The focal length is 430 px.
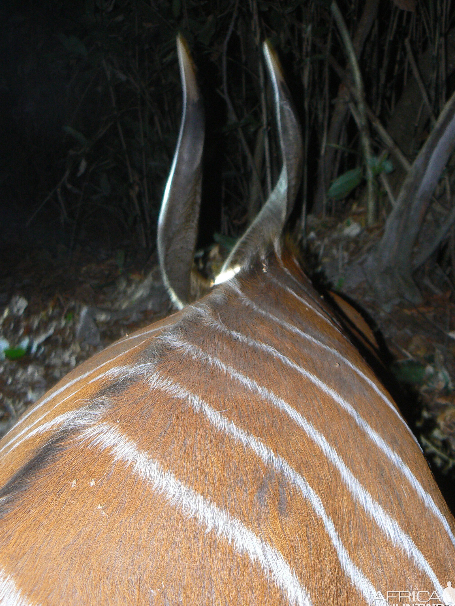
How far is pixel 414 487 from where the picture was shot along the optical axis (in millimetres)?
617

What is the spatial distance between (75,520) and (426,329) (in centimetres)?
151

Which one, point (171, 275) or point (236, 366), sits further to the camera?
point (171, 275)

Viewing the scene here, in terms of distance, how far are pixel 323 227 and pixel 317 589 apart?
1.79 meters

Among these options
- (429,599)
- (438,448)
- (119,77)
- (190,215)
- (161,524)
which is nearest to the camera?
(161,524)

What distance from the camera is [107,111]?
2657 millimetres

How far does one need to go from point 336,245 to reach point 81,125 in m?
1.83

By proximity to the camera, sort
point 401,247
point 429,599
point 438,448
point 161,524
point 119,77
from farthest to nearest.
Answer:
point 119,77, point 401,247, point 438,448, point 429,599, point 161,524

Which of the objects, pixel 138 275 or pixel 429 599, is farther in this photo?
pixel 138 275

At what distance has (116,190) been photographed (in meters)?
2.67

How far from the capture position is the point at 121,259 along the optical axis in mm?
2483

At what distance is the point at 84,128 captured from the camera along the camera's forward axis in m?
2.77

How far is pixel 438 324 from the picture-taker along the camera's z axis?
1668 mm

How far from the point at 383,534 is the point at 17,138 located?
333 cm

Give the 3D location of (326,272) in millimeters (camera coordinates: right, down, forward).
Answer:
(424, -130, 1858)

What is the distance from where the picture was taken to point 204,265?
6.99 feet

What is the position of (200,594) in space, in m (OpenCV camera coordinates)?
(-0.03, 0.28, 0.42)

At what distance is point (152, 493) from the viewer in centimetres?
47

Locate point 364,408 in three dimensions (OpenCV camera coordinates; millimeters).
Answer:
(212, 165, 674)

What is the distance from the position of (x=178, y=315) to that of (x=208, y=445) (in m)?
0.31

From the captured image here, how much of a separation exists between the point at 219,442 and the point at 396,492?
10.5 inches

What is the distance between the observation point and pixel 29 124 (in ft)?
9.76

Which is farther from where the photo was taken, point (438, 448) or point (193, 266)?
point (438, 448)
